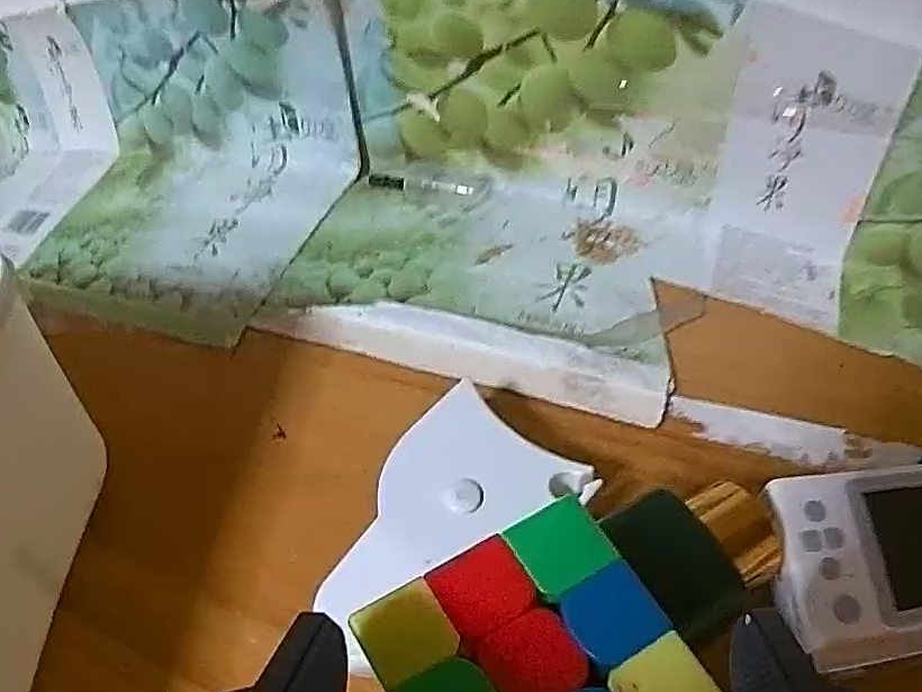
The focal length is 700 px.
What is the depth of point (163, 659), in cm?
17.8
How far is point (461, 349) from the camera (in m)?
0.235
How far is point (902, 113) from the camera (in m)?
0.200
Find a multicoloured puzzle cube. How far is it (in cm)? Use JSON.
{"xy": [533, 668], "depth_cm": 12.8}
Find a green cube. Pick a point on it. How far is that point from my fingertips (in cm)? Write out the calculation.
Where the fingertips would meet: pixel (547, 630), depth ≈ 12.9 cm
Green cube: pixel (559, 547), depth ≈ 14.2 cm
Forward = object depth − fingertip depth = 14.2 − 12.9 = 1.3 cm
Right of the fingertips ≈ 0.2 cm
Down from the fingertips ≈ -1.4 cm
Straight-line distance = √(forward² + right² + down²) = √(1.3² + 0.2² + (-1.4)²) = 1.9 cm
